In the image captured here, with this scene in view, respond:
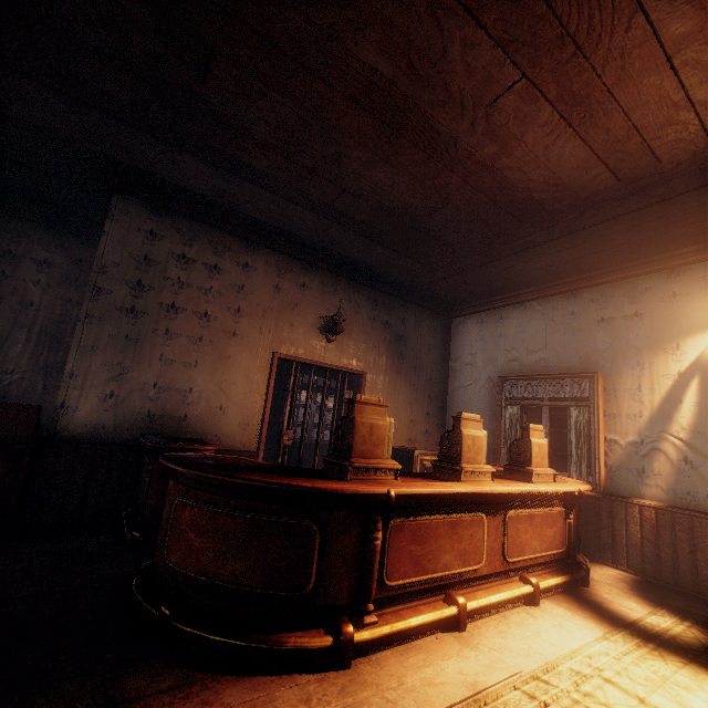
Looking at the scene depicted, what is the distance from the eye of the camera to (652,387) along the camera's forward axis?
4.44 m

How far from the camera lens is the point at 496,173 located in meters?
3.51

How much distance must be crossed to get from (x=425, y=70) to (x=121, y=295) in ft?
12.6

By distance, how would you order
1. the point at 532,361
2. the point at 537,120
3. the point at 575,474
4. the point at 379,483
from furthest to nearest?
the point at 532,361 → the point at 575,474 → the point at 537,120 → the point at 379,483

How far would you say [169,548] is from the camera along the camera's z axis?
7.65 ft

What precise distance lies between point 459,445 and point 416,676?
167cm

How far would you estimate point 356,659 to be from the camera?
6.93ft

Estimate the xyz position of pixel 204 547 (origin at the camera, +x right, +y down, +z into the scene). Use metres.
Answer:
(-0.93, 1.20, 2.20)

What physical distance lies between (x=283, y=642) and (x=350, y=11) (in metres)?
3.83

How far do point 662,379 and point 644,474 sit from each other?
118 centimetres

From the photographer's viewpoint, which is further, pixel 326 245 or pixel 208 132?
pixel 326 245

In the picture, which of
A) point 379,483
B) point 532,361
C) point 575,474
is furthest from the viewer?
point 532,361

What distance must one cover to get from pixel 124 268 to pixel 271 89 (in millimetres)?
2659

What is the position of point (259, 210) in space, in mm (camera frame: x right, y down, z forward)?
(-1235, -1870, 4621)

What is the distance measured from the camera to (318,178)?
153 inches

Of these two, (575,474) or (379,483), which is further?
(575,474)

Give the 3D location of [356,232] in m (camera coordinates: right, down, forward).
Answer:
(0.04, -1.67, 4.89)

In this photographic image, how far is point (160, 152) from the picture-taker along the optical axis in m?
3.75

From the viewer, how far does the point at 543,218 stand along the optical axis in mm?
4121

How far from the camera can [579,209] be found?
3.90 m

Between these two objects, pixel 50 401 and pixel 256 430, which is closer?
pixel 256 430

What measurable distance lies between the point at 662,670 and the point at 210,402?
468cm

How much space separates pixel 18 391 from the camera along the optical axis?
4984 millimetres
